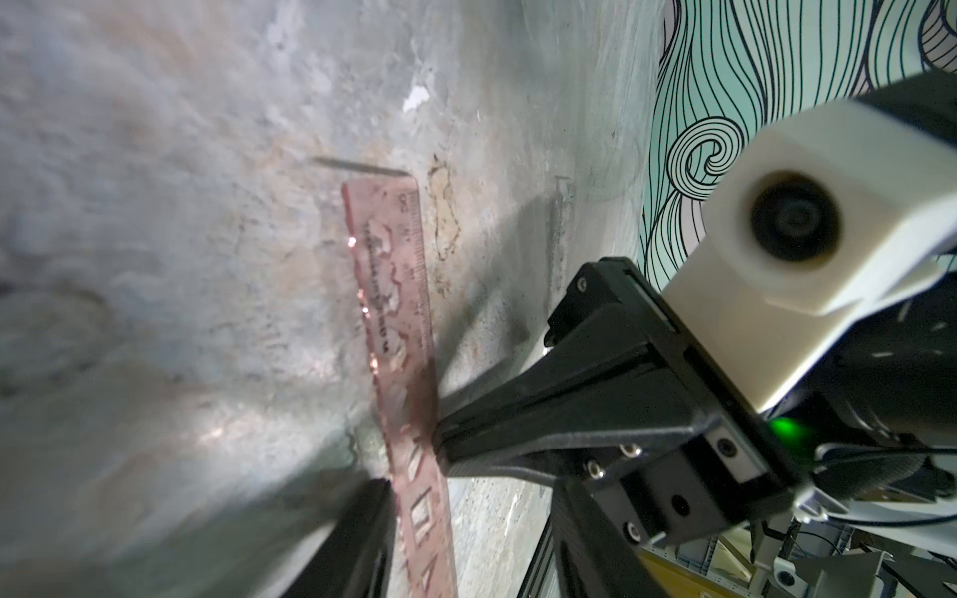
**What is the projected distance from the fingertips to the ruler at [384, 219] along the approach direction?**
24 mm

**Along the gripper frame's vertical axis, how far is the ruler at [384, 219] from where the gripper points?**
up by 67 mm

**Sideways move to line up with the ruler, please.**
left by 23 mm

